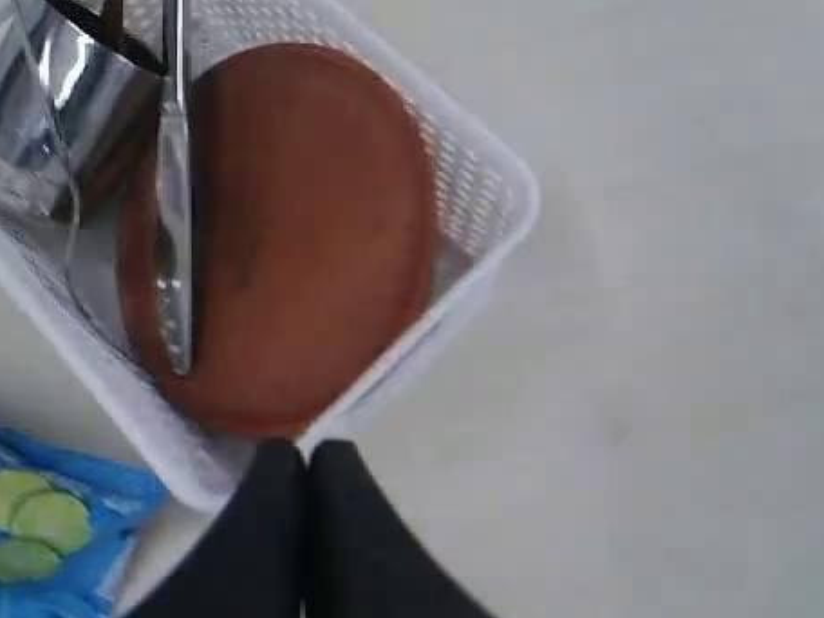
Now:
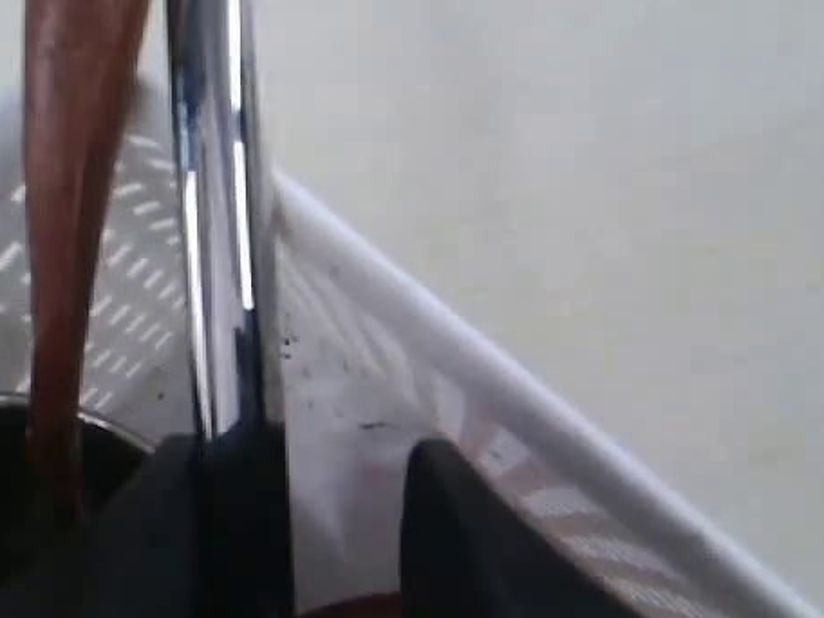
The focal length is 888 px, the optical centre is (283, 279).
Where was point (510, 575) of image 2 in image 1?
on the gripper
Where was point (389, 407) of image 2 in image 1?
hidden
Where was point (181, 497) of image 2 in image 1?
on the gripper
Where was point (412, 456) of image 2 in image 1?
on the gripper
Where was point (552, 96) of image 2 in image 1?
out of view
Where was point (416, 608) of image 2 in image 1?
on the gripper
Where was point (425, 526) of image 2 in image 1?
on the gripper
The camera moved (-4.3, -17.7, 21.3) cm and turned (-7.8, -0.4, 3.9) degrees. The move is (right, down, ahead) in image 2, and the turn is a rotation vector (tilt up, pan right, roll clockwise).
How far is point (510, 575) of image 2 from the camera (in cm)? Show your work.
In image 1: it moves with the camera, so can't triangulate
Depth by eye ~ 8.3 cm
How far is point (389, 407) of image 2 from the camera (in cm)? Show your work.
In image 1: hidden, so can't triangulate
Depth by eye ~ 17.6 cm
